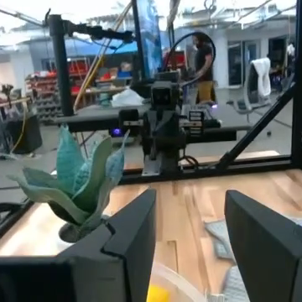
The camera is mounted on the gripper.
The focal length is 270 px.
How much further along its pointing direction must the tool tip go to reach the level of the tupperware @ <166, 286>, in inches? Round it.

6 inches

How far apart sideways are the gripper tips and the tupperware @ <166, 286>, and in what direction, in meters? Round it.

left by 0.01 meters

